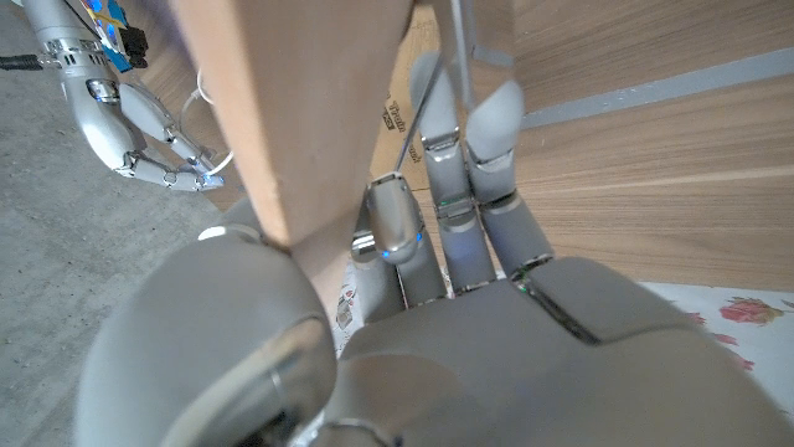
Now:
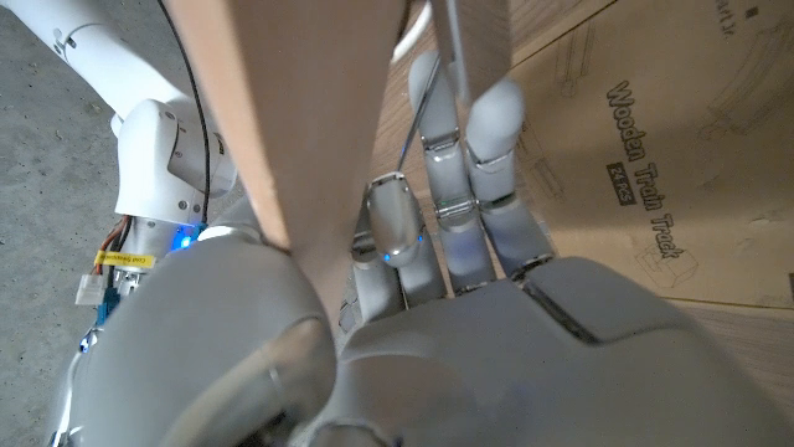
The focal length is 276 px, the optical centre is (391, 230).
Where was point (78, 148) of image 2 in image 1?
out of view
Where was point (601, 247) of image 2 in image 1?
[388, 159]
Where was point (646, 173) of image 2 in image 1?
[395, 106]
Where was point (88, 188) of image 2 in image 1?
out of view
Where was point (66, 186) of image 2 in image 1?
out of view
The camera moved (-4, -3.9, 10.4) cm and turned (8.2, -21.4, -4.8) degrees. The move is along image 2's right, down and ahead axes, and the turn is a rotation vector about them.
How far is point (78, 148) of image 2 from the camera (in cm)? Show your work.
Same point in image 1: out of view, so can't triangulate
Estimated depth ≈ 60.2 cm
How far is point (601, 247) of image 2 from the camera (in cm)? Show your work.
Same point in image 1: (388, 159)
Lens distortion: small
Corrected for the turn = (388, 159) rotated by (-8.2, 21.4, 4.8) degrees = (499, 201)
Parallax in x = 499 - 601 = -102 px
Pixels from centre = 499 - 391 = 108 px
Depth = (focal length · move right - pixels from centre · move ahead) / parallax = (276 · (-4) - 108 · 10.4) / (-102) = (-1104 - 1123.2) / (-102) = -2227.2 / (-102) = 21.8 cm
